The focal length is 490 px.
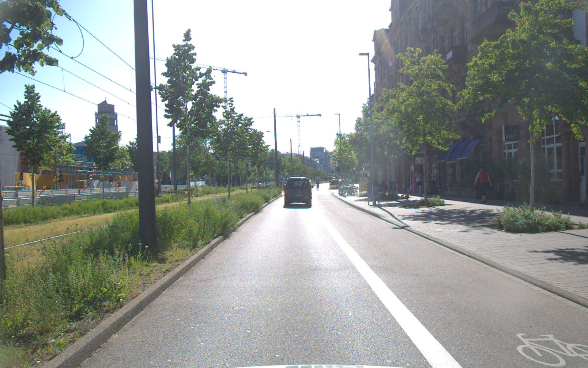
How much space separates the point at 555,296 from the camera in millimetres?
6608

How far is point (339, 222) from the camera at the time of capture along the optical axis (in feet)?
61.3

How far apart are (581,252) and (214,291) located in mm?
6948

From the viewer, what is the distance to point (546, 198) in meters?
21.6

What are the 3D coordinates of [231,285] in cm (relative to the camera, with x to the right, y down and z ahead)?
(-101, 149, 738)

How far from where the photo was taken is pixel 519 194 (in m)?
24.9

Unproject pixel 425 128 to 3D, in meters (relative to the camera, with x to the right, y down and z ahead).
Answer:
(6.76, -2.66, 26.31)

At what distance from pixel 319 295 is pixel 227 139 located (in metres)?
19.4

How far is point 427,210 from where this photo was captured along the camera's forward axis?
21.4 metres

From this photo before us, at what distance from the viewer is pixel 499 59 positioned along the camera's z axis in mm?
13433

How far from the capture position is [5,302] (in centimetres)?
525

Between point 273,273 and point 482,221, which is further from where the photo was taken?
point 482,221

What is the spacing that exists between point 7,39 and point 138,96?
513cm

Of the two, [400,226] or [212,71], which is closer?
[212,71]

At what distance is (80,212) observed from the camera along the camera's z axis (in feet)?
87.7

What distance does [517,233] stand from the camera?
40.9 feet

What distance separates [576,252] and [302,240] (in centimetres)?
635

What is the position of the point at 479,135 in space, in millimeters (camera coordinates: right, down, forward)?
(11002, -2647, 30055)

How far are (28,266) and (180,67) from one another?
26.3ft

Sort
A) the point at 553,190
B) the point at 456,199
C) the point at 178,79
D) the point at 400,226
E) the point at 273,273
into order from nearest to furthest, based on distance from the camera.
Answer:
the point at 273,273 < the point at 178,79 < the point at 400,226 < the point at 553,190 < the point at 456,199

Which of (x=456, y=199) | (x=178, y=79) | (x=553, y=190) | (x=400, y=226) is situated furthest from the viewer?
(x=456, y=199)

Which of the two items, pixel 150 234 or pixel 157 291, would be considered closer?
pixel 157 291

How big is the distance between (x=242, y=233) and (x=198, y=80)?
15.1 feet
